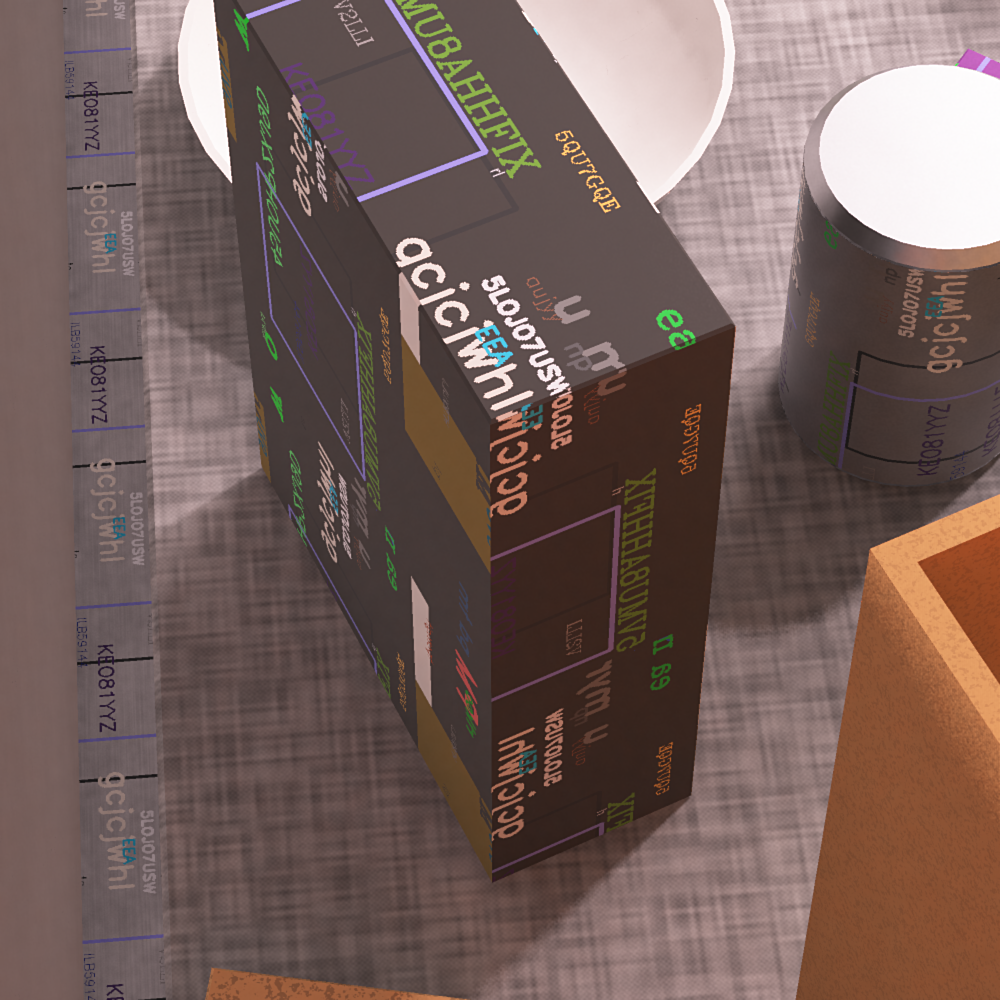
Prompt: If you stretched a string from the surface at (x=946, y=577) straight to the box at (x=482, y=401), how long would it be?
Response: ~0.108 m

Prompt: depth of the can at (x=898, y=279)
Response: ~0.895 m

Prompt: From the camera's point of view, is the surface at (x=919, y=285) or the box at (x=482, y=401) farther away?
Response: the surface at (x=919, y=285)

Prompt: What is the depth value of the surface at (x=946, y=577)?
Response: ~0.710 m

